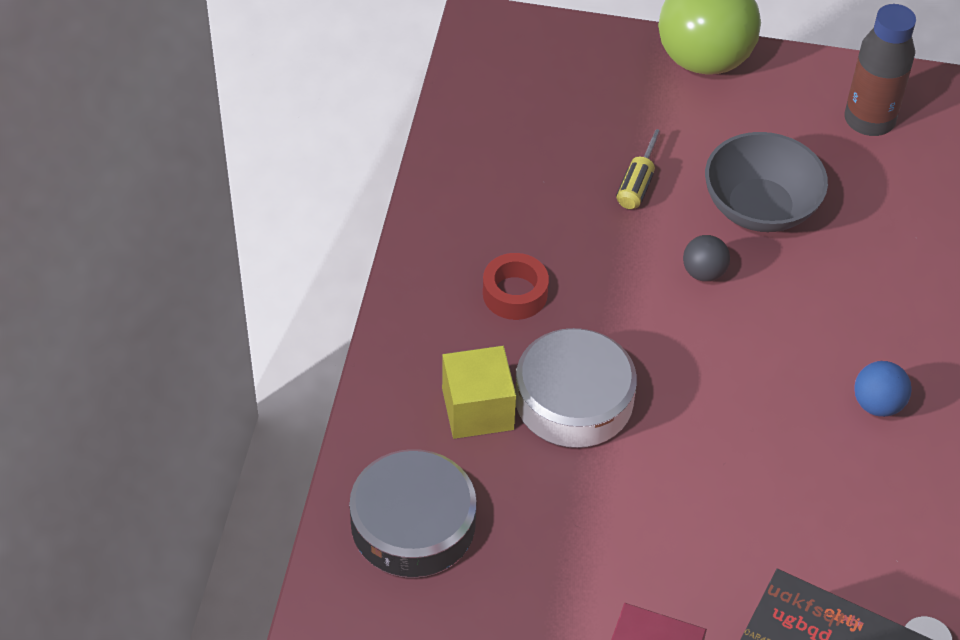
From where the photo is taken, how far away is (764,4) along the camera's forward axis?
8.776 feet

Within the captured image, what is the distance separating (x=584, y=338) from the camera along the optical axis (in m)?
1.377

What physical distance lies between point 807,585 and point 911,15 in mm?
486

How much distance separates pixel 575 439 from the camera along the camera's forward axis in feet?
4.425

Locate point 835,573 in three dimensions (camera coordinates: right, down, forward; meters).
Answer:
(0.240, 0.171, 1.304)

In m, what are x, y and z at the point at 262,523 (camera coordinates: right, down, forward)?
(-0.243, 0.227, 2.152)

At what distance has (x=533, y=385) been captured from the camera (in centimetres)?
135.1

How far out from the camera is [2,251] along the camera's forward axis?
1299 millimetres

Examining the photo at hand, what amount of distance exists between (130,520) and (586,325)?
0.533 meters

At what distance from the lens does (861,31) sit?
264.7 cm

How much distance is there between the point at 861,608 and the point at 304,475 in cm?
106.4

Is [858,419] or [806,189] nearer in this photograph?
[858,419]

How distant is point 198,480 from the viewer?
1.985 m

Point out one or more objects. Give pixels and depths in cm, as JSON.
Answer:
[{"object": "bowl", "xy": [765, 181], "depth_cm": 151.2}]

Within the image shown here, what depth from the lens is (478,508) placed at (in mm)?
1330

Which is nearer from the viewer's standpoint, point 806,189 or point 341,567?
point 341,567

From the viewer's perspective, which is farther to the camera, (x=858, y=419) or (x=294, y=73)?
(x=294, y=73)

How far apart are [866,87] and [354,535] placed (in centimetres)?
55.1
